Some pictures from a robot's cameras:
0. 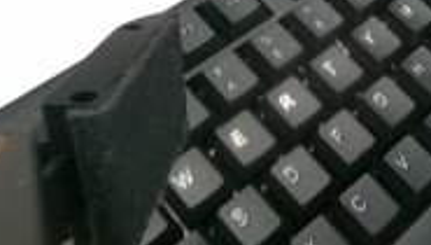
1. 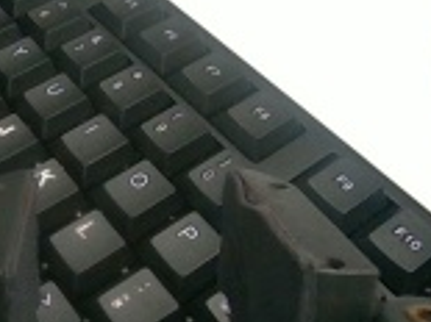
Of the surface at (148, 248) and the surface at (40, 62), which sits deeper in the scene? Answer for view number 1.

The surface at (40, 62).

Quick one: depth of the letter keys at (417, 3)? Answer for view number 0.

About 16.9 cm.

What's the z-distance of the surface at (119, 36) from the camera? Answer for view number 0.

About 10.2 cm.

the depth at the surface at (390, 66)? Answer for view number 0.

About 16.3 cm.

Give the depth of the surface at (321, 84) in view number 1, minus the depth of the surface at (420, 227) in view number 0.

7.5 cm.

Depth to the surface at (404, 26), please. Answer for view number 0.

About 16.6 cm.

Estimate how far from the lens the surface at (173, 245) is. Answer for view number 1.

About 14.0 cm.

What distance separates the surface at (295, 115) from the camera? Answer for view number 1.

About 17.2 cm.

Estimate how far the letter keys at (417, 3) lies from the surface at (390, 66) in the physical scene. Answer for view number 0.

About 2.7 cm.

